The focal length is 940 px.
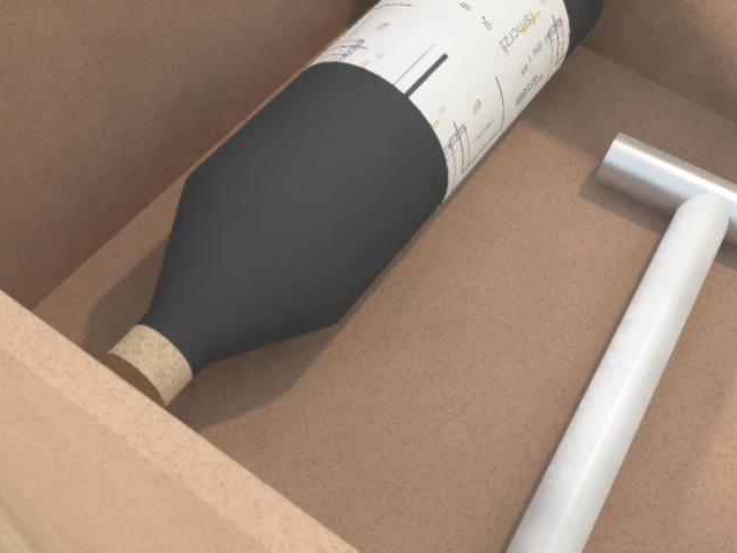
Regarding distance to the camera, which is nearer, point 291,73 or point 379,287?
point 379,287

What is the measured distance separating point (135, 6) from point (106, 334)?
0.143 meters

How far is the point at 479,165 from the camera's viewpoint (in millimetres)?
495

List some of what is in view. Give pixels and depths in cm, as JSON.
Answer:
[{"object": "bottle", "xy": [339, 176], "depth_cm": 37.1}]

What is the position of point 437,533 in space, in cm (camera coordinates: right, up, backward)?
(2.7, -10.3, -38.0)

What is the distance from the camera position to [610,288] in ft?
1.503

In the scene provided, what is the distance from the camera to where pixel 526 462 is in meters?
0.402

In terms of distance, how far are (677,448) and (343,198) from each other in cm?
18.2

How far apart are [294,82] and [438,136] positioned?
6.8 centimetres

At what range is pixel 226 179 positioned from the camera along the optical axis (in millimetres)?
366

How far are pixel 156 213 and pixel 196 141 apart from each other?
0.137 feet

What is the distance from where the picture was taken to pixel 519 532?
365mm

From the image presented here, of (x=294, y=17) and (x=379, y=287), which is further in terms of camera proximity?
(x=294, y=17)

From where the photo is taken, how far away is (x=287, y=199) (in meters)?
0.359

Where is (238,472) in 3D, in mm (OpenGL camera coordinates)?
(-29, -44, -210)

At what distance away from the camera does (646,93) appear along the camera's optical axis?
53.8 centimetres

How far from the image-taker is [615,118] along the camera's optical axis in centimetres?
52.4
